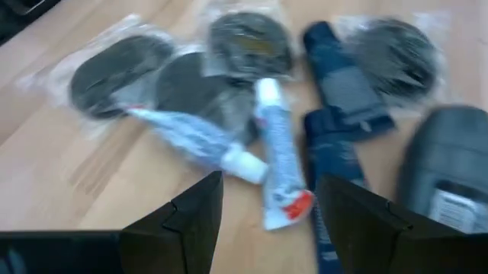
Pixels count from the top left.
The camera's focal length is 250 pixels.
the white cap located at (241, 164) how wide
around 17 mm
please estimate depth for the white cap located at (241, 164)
around 158 mm
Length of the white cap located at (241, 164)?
around 29 mm
